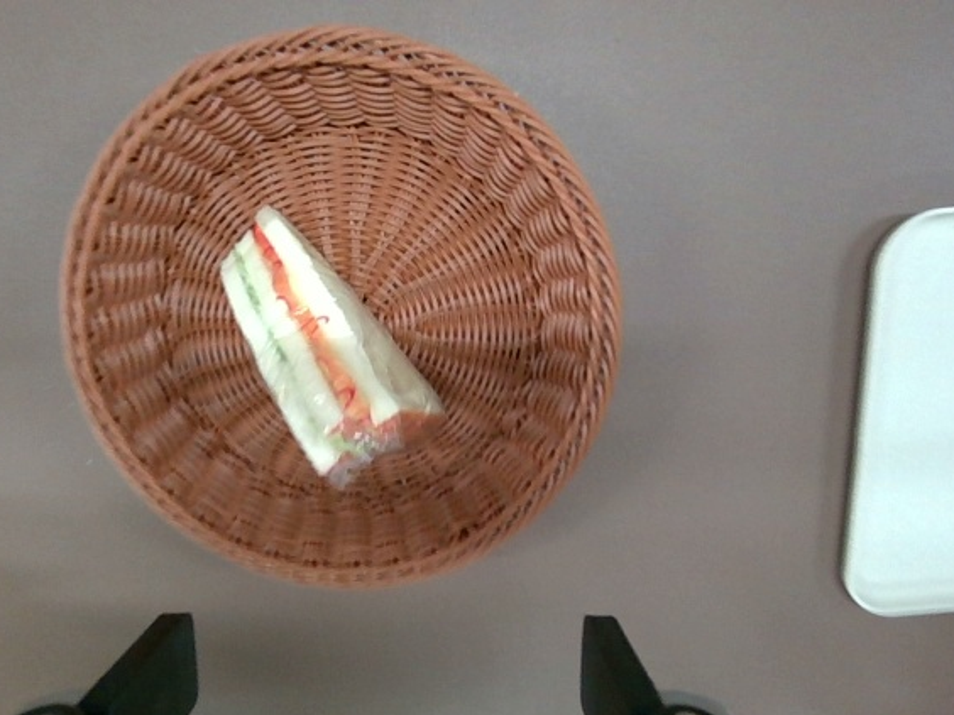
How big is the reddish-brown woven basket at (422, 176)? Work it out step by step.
True size: about 28.8 cm
Opposite edges: (273, 36), (409, 579)
Size in the image = sqrt((409 - 273)^2 + (579 - 36)^2) = 560 px
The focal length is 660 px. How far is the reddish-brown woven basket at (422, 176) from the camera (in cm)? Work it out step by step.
Depth = focal length * true size / size in the image = 660 * 28.8 / 560 = 33.9 cm
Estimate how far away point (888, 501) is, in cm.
42.8
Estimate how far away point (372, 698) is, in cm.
46.8
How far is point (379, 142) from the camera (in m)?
0.355
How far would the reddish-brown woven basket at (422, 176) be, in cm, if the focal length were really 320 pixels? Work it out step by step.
Depth = focal length * true size / size in the image = 320 * 28.8 / 560 = 16.5 cm
